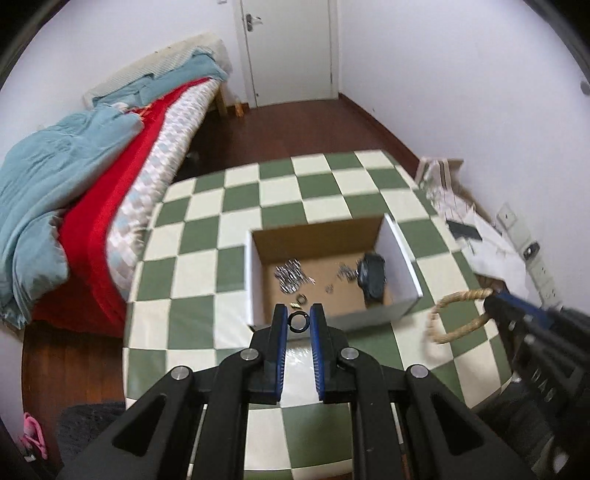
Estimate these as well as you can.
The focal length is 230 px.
Is an open cardboard box visible? Reply YES or NO.
Answer:
YES
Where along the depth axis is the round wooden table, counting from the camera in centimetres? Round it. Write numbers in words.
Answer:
not in view
